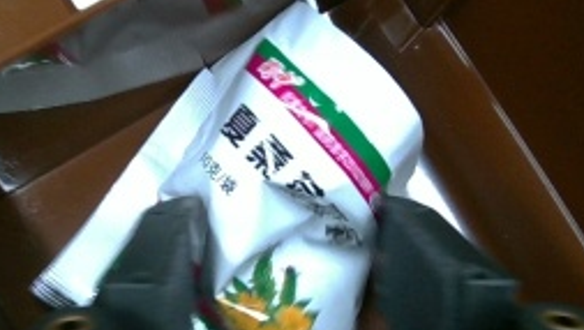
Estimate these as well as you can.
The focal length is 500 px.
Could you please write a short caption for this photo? Robot gripper at a white sachet
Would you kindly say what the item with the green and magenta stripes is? It is a white packet with Chinese writing and a picture of yellow flowers on it.
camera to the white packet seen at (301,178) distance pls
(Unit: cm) 8.4 centimetres
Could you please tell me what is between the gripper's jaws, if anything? A white printed packet
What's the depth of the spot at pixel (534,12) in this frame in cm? 10.3 centimetres
